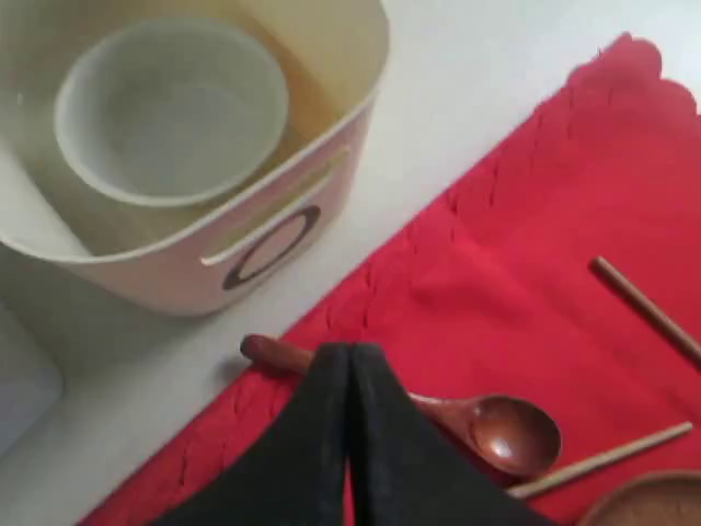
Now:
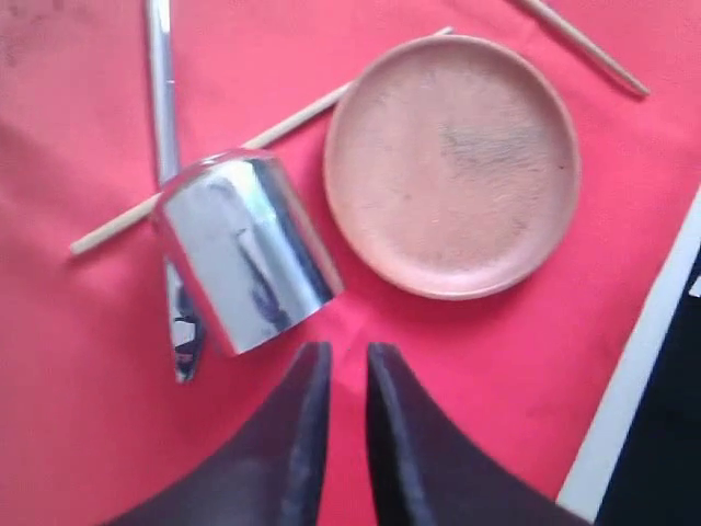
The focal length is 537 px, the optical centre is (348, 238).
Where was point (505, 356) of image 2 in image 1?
out of view
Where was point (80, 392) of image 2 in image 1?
out of view
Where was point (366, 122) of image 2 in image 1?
out of view
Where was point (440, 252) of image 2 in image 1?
out of view
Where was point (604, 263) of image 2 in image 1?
out of view
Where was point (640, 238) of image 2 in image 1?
out of view
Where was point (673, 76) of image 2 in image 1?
out of view
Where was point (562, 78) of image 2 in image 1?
out of view
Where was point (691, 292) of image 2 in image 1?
out of view
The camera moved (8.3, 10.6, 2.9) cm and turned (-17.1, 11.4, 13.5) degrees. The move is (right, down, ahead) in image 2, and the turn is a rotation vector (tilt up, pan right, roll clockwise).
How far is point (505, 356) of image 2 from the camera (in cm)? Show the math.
Match in image 1: out of view, so can't triangulate
Depth by eye ≈ 30.9 cm
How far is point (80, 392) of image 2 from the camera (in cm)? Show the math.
Match in image 1: out of view, so can't triangulate
Depth by eye ≈ 26.7 cm
